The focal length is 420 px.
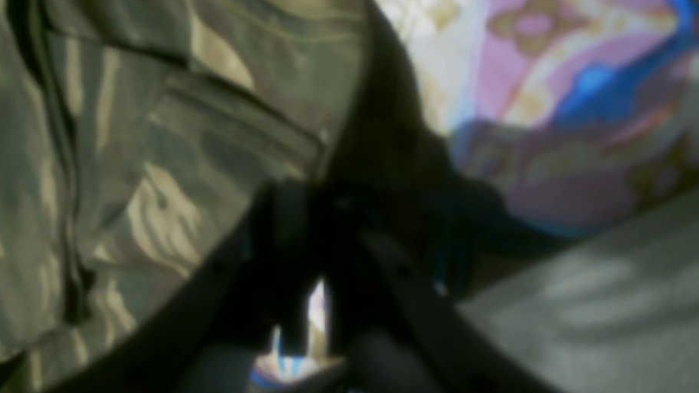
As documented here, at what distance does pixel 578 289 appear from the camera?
11.2 cm

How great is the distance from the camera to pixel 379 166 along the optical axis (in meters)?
0.119

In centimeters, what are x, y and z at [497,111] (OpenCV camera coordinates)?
(3.8, -2.2, 11.5)

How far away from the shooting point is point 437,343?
6.3 centimetres

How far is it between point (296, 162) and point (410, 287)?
65 millimetres

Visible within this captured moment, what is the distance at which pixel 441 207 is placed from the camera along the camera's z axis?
123mm

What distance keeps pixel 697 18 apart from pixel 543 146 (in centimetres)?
3.7

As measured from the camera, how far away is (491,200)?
0.118 metres

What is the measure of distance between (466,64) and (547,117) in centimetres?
2.5

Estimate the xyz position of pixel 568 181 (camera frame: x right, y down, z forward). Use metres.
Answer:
(0.054, -0.003, 0.110)

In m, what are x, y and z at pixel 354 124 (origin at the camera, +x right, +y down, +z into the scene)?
(0.001, -0.020, 0.120)

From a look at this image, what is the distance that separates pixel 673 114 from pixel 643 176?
0.014m

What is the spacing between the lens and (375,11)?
12.0 centimetres

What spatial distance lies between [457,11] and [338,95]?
0.122 feet

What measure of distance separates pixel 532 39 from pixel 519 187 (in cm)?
3.6

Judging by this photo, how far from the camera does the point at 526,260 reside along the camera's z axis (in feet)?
0.382

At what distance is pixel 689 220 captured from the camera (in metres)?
0.101

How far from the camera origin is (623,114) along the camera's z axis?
104 mm
